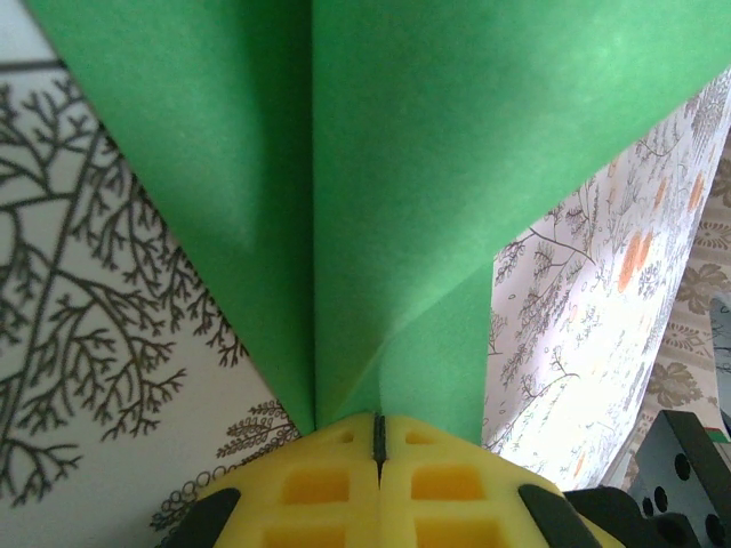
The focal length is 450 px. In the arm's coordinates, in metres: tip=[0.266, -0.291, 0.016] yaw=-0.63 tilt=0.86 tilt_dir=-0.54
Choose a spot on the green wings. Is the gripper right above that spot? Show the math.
Green wings: pixel (457, 171)
Going straight down, the gripper lands at: (366, 430)
Error right in the image ≈ -0.007 m, ignoring height (the point only appears right of the landing spot because of the viewpoint)
Error up in the image ≈ 0.058 m
Image right, in the arm's axes = (cos(yaw), sin(yaw)) = (cos(-0.63), sin(-0.63)) = (0.808, -0.589)
Image up, in the arm's axes = (-sin(yaw), cos(yaw)) = (0.589, 0.808)
Move = error right · image right + error up · image up = -0.007 · (0.808, -0.589) + 0.058 · (0.589, 0.808) = (0.029, 0.051) m
New position = tip + move = (0.266, -0.291) + (0.029, 0.051) = (0.295, -0.240) m
Distance to move = √(0.029² + 0.051²) = 0.059 m
Lined up (within 0.02 m)? 0.059 ≥ 0.02, so no
